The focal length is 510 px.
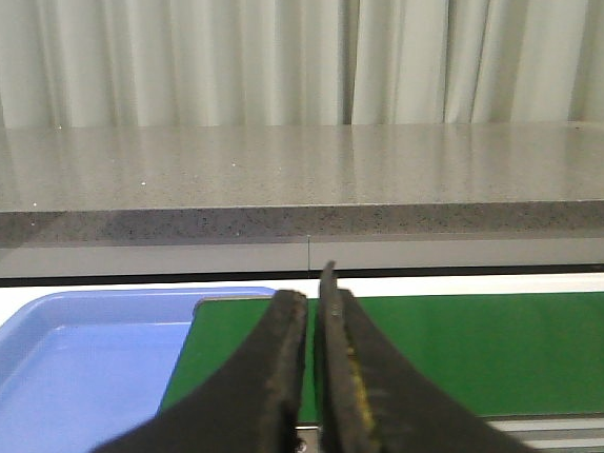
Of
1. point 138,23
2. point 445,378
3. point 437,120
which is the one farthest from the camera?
point 437,120

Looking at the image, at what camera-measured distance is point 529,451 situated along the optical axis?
6.2 centimetres

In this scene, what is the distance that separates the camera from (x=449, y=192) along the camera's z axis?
65.1 centimetres

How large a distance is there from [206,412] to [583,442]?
316mm

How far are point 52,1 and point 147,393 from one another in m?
0.940

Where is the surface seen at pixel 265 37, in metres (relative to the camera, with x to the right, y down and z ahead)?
(-0.078, -0.405, 1.094)

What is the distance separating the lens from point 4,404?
43.2 centimetres

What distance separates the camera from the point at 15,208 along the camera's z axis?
615 millimetres

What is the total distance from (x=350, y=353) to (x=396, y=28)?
114.0 centimetres

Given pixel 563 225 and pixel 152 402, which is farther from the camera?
pixel 563 225

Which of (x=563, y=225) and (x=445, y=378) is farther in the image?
(x=563, y=225)

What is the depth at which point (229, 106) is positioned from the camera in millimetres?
1165

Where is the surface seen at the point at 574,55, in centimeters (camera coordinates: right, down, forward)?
(60.9, -38.3, 113.3)

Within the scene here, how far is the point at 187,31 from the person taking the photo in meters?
1.090

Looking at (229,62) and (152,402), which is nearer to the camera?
(152,402)

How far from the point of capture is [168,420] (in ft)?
0.222

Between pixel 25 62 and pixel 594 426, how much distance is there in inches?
46.64

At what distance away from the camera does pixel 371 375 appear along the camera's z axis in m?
0.080

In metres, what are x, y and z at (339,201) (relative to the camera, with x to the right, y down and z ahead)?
(0.045, -0.030, 0.621)

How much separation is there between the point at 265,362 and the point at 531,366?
0.317 metres

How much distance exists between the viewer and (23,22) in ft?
3.485

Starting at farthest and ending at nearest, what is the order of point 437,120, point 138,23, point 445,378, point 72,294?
1. point 437,120
2. point 138,23
3. point 72,294
4. point 445,378

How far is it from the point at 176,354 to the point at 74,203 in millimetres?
255
